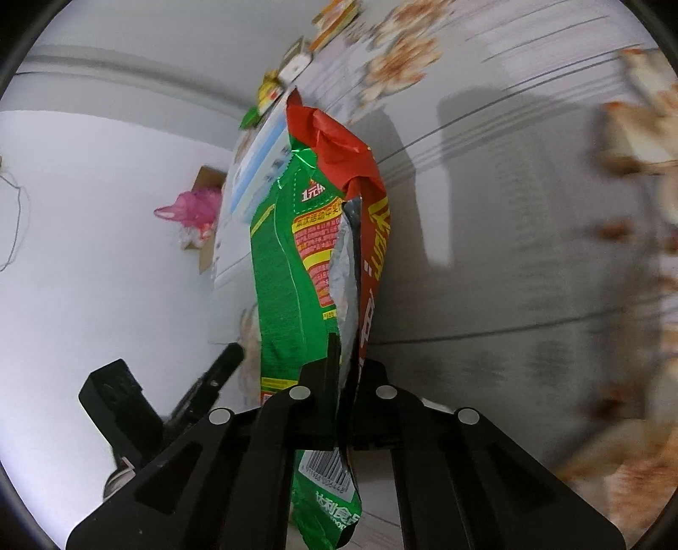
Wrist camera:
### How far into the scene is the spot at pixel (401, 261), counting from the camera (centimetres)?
12.0 cm

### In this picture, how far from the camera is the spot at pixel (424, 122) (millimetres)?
119 mm

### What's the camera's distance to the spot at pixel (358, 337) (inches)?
3.5 in

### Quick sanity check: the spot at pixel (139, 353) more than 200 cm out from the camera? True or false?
false

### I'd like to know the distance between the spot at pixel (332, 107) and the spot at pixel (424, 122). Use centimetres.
11.6 cm

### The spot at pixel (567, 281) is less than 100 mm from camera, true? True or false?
true

